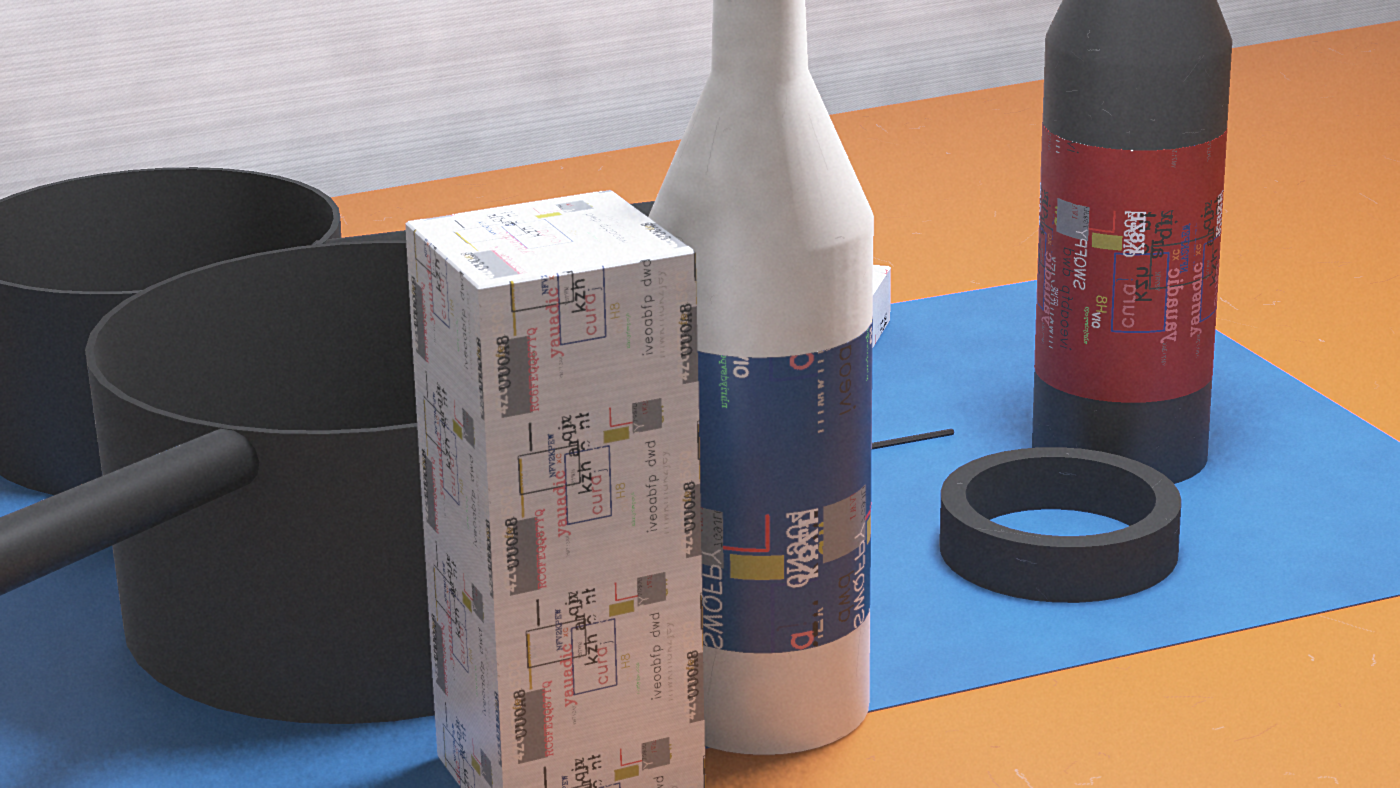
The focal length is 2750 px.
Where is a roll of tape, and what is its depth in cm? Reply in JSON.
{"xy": [1052, 556], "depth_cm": 106.2}
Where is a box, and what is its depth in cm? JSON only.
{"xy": [560, 494], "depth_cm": 87.1}
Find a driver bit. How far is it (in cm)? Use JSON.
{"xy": [912, 438], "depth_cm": 121.4}
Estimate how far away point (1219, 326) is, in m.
1.341
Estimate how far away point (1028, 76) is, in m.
1.825
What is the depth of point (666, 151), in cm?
161.7
